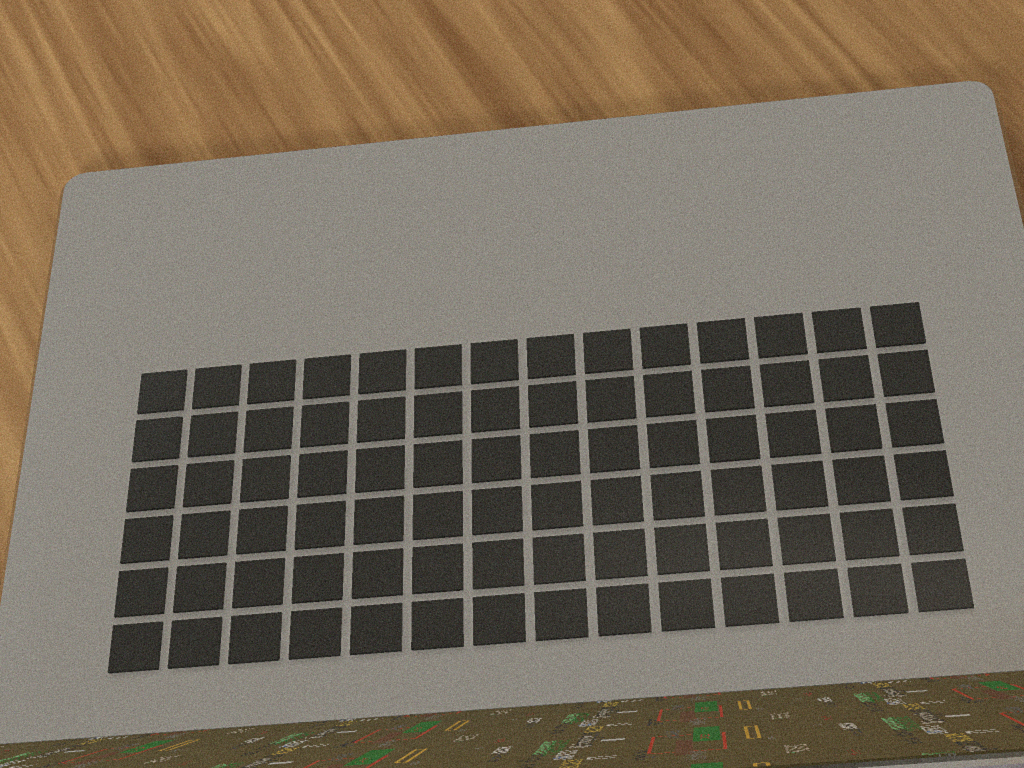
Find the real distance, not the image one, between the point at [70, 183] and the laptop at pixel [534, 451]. 0.218 metres.
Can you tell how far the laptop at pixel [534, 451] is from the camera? 0.575 metres.
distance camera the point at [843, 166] 0.623 metres.
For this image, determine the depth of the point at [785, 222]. 0.613 metres.
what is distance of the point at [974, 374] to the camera 0.570 metres.
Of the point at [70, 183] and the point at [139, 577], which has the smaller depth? The point at [139, 577].
